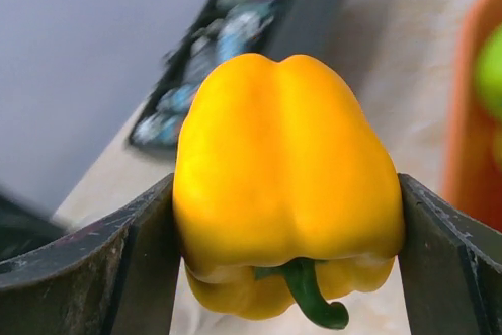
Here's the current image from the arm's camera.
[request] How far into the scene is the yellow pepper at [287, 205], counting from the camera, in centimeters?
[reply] 11.1 centimeters
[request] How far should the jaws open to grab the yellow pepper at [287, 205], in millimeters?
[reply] 62 millimeters
